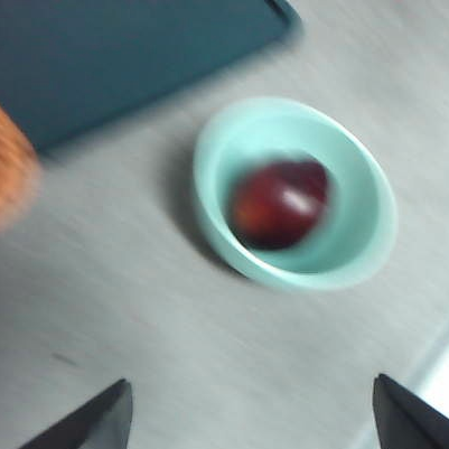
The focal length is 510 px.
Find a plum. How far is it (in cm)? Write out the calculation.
Pixel: (277, 202)
Edge pixels: (231, 204), (327, 204)
Apparent size = 327 - 231 = 96 px
Real size ≈ 6.0 cm
Depth = focal length * real size / apparent size = 510 * 6.0 / 96 = 31.9 cm
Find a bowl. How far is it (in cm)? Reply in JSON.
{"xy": [358, 240], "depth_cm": 32.2}
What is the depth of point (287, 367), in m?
0.310
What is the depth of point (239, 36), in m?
0.397
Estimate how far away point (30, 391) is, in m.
0.254
